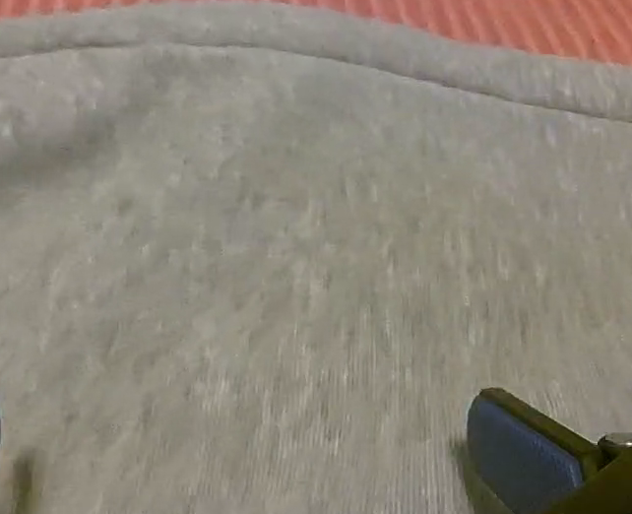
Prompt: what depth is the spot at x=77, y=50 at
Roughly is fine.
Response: 9 in

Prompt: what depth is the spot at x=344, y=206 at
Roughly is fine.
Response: 8 in

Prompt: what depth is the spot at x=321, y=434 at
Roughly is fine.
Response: 7 in

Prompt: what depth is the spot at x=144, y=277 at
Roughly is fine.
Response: 7 in

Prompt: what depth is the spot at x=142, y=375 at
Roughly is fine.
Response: 7 in

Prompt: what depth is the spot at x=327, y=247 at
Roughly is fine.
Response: 8 in

